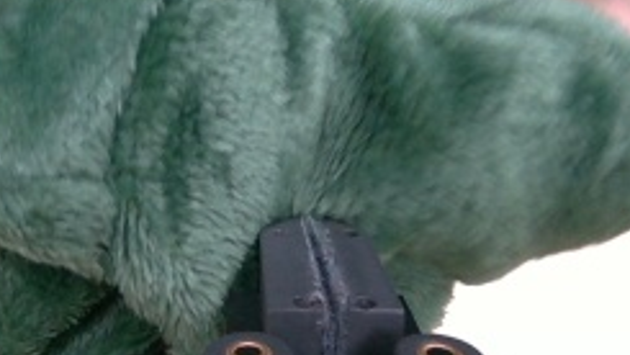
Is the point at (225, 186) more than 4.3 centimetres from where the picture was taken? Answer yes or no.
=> Yes
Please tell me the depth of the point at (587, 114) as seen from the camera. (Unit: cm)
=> Roughly 11.4 centimetres from the viewpoint.
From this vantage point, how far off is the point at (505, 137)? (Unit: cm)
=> It's roughly 11.2 centimetres from the lens.
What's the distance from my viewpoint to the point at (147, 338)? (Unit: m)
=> 0.097 metres.
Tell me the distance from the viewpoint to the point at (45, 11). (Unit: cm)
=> Somewhere near 10.3 centimetres.
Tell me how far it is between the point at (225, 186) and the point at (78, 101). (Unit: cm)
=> ~3.6 centimetres
